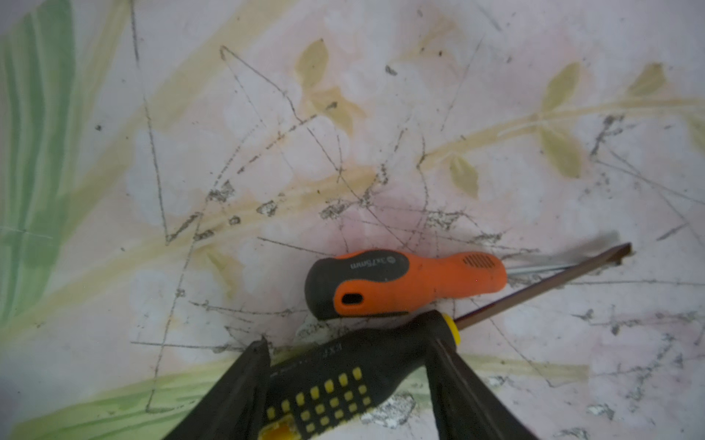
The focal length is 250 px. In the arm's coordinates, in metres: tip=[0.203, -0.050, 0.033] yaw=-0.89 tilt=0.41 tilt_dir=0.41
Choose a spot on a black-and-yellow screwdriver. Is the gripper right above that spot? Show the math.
Black-and-yellow screwdriver: pixel (343, 381)
Where the gripper would land: (348, 353)
Offset right in the image: about -0.002 m
Offset up in the image: about -0.007 m
Image right, in the arm's axes = (cos(yaw), sin(yaw)) = (cos(-0.89), sin(-0.89)) = (0.629, -0.777)
Image up, in the arm's axes = (-sin(yaw), cos(yaw)) = (0.777, 0.629)
Move = offset right * image right + offset up * image up = -0.002 * (0.629, -0.777) + (-0.007) * (0.777, 0.629) = (-0.007, -0.003) m
Target = tip + move = (0.203, -0.050) + (-0.007, -0.003) = (0.196, -0.053) m
Distance to move = sqrt((-0.007)^2 + (-0.003)^2) = 0.008 m
Lined up (within 0.02 m)? 0.008 < 0.02, so yes
